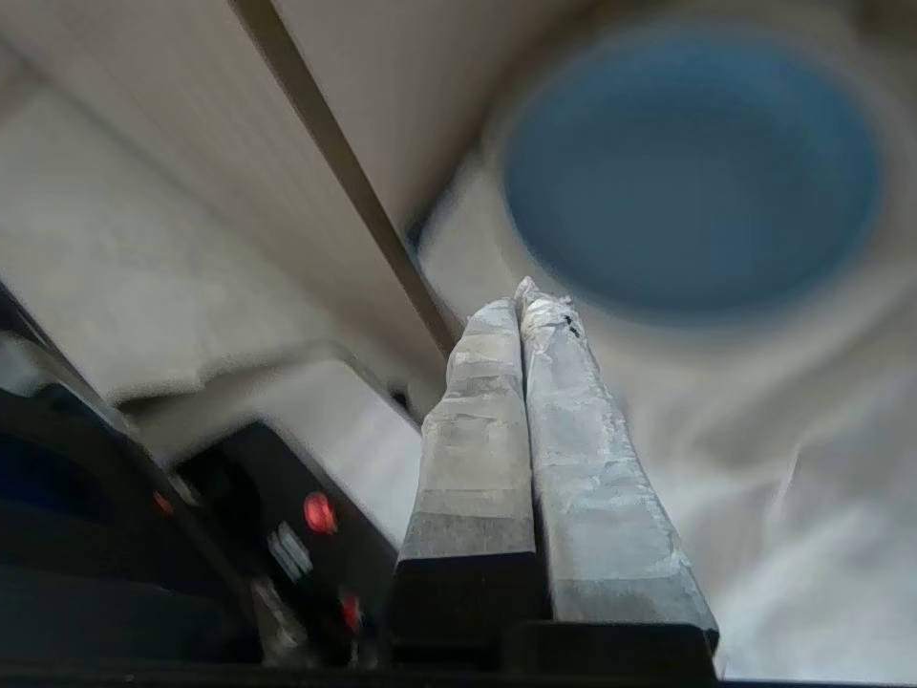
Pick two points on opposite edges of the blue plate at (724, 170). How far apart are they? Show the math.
Physical size: about 20.4 cm
Edge pixels: (507, 201), (876, 150)
Size in pixels = sqrt((876 - 507)^2 + (201 - 150)^2) = 373 px
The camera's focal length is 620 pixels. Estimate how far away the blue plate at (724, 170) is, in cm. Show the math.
Depth = focal length * physical size / size in pixels = 620 * 20.4 / 373 = 33.9 cm
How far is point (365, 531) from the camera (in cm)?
56.6
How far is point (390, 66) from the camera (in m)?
0.330
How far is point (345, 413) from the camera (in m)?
0.625
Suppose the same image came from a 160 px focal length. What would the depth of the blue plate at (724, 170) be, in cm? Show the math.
Depth = focal length * physical size / size in pixels = 160 * 20.4 / 373 = 8.8 cm
